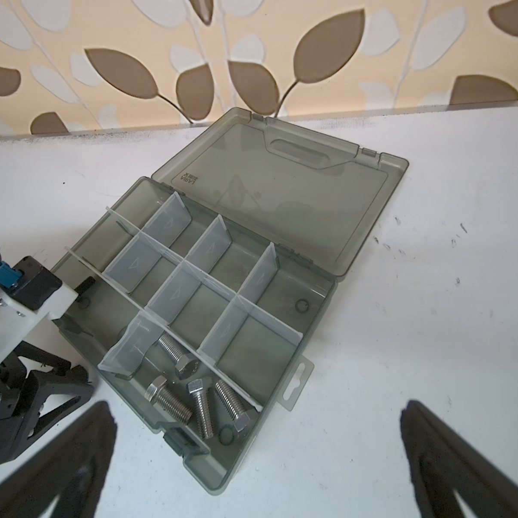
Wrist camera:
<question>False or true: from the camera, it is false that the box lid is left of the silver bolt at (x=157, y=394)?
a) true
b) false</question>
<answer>a</answer>
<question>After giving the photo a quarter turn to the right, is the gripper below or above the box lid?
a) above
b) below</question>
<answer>a</answer>
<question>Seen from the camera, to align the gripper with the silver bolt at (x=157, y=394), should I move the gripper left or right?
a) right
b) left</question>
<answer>b</answer>
